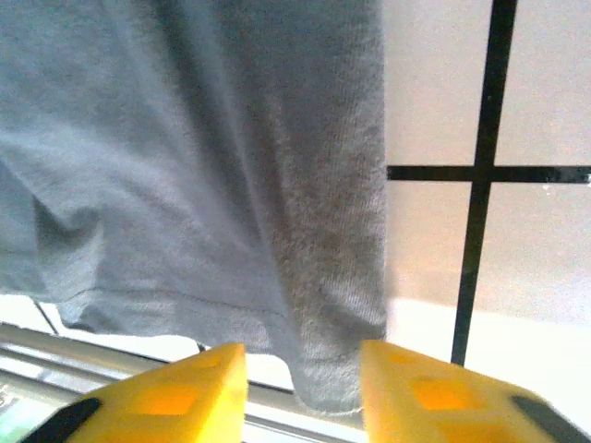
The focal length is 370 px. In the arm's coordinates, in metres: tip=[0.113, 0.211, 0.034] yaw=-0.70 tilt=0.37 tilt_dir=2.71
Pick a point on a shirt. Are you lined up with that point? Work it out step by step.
Shirt: at (185, 138)
Spot straight below the gripper: (317, 327)
Offset right in the image ≈ -0.034 m
Offset up in the image ≈ 0.050 m
Image right, in the arm's axes = (cos(yaw), sin(yaw)) = (cos(-0.70), sin(-0.70)) = (0.765, -0.644)
Image up, in the arm's axes = (-sin(yaw), cos(yaw)) = (0.644, 0.765)
Move = offset right · image right + offset up · image up = -0.034 · (0.765, -0.644) + 0.050 · (0.644, 0.765) = (0.006, 0.060) m
Goal = tip + move = (0.113, 0.211) + (0.006, 0.060) = (0.119, 0.271) m
Distance to move = √(0.006² + 0.060²) = 0.060 m
Lined up (within 0.02 m)? 0.060 ≥ 0.02, so no
